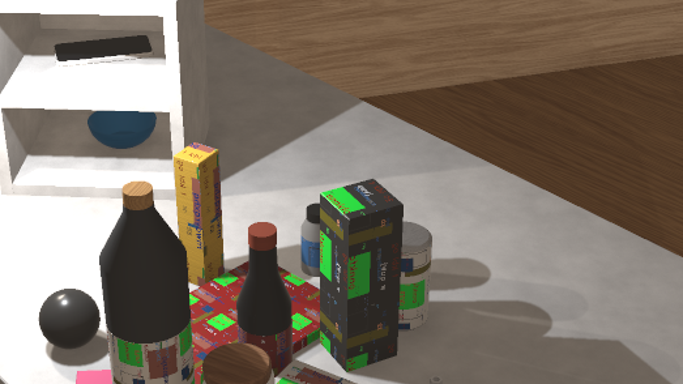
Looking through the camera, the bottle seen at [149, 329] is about 1.26 m away.
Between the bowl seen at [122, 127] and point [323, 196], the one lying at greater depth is the bowl seen at [122, 127].
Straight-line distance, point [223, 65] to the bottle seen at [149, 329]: 1.01 m.
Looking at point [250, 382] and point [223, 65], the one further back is point [223, 65].
